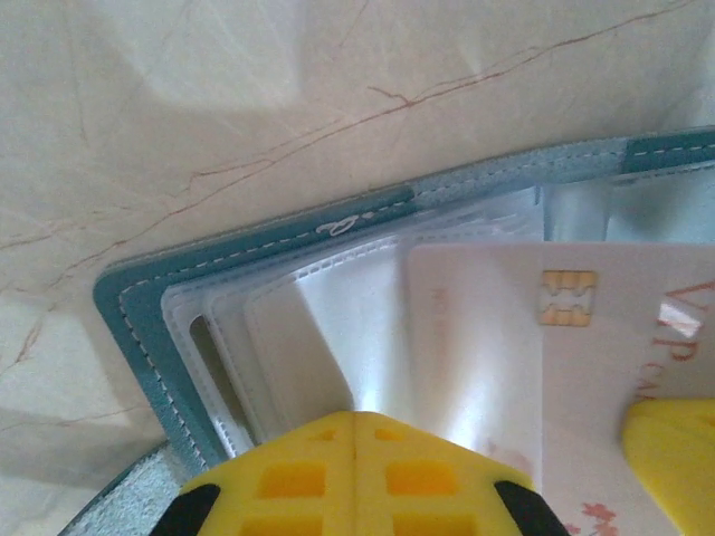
Tell me how far into the scene the whitish credit card at [492, 324] sits, measured from the camera. Measure in mm.

82 mm

Distance between the whitish credit card at [492, 324] and the point at [708, 223] please
Measure in mm.

51 mm

Can you tell how far the point at [708, 223] is from the camera (mm)?

88 mm

What distance is the point at [639, 206] from the camera at (mm)?

86 mm

how far is the point at [183, 59] from the point at [493, 16] in real life
Measure in mm.

50 mm

Of the two, the point at [183, 59] and the point at [285, 395], which is closest to the camera?

the point at [183, 59]

Camera-to-point at [689, 374] range (mm)?

74 mm

Find the depth of the point at [493, 16]. Measure in mm.

72 mm

